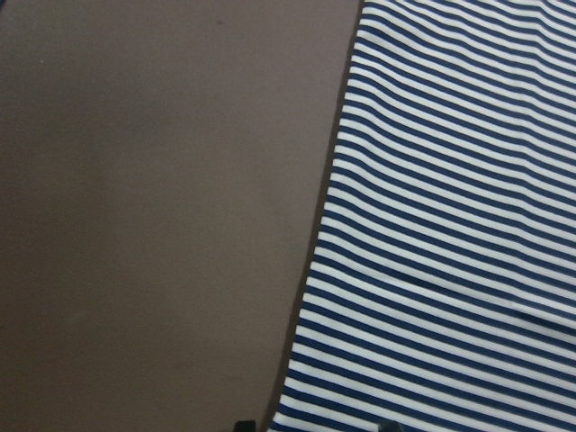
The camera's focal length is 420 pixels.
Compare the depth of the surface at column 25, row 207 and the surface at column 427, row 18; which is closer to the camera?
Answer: the surface at column 25, row 207
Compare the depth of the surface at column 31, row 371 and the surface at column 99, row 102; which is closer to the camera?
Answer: the surface at column 31, row 371
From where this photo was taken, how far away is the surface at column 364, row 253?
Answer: 17.2 centimetres
